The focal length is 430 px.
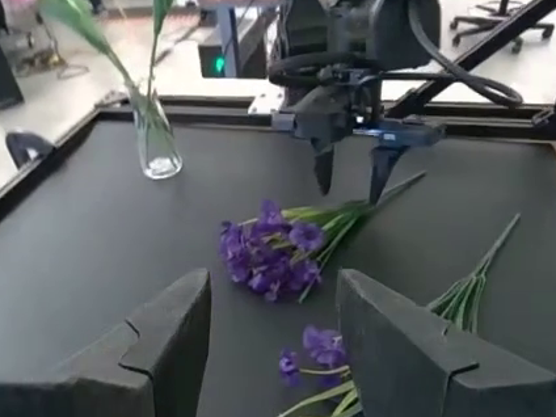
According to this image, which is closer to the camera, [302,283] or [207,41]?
[302,283]

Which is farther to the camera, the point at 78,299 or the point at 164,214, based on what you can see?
the point at 164,214

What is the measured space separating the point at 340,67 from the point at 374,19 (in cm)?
8.6

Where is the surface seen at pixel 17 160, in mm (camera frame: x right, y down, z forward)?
(-431, -80, 667)

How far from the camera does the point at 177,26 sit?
3907 mm

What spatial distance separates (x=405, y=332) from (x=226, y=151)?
0.580 metres

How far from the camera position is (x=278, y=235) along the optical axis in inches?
16.76

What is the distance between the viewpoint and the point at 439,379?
6.2 centimetres

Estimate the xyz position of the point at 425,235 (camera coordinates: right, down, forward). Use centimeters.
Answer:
(15.8, 2.9, 47.3)

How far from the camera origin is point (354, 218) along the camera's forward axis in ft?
1.602

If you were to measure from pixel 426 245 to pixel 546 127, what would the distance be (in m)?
0.284

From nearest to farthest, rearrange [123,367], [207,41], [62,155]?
[123,367]
[62,155]
[207,41]

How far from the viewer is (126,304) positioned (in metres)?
0.415

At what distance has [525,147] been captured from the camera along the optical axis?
1.945ft

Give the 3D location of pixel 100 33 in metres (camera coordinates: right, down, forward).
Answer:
(-0.213, -0.210, 0.495)

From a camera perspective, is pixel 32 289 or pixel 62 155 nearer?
pixel 32 289

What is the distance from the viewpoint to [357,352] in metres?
0.092

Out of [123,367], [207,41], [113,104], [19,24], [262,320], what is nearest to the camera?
[123,367]

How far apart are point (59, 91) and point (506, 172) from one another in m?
3.387

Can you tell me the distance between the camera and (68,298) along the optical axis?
1.398 ft

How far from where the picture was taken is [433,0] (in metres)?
0.343

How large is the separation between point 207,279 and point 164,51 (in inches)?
148.01
